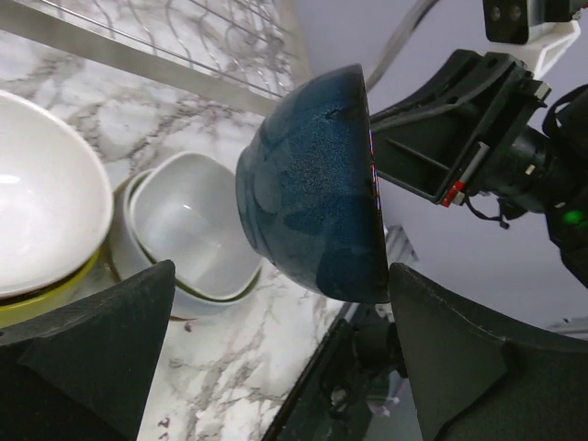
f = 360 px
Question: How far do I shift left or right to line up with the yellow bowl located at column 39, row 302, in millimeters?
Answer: left by 123 mm

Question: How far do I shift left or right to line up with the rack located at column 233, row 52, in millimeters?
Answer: left by 80 mm

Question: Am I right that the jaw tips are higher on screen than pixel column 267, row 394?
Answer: yes

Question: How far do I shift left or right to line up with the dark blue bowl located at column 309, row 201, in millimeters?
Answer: right by 12 mm

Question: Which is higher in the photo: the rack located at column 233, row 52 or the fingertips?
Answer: the rack located at column 233, row 52

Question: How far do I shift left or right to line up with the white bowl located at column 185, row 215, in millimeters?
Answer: left by 84 mm

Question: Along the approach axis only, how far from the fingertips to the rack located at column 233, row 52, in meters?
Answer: around 0.419 m

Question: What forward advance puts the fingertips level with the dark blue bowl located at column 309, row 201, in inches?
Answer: around 0.7 in

